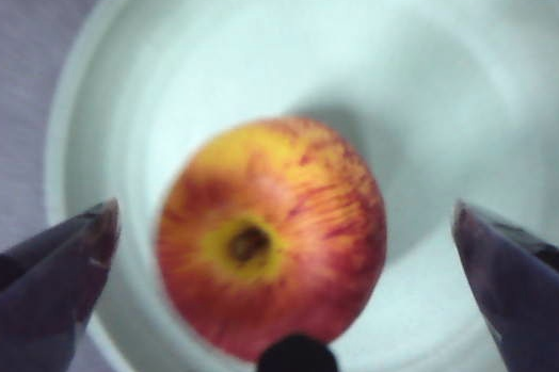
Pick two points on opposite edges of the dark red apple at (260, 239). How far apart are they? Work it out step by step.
Physical span ≈ 6.3 cm
Endpoints: (158, 267), (384, 206)
Apparent span = √((384 - 158)² + (267 - 206)²) = 234 px
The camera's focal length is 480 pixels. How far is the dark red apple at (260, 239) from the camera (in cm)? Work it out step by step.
Distance from the camera = focal length × physical span / apparent span = 480 × 6.3 / 234 = 12.9 cm
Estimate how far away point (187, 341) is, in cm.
18.4
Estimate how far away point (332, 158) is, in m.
0.125
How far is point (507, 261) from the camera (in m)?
0.107
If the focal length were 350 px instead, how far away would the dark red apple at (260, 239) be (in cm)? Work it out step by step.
Distance from the camera = focal length × physical span / apparent span = 350 × 6.3 / 234 = 9.4 cm
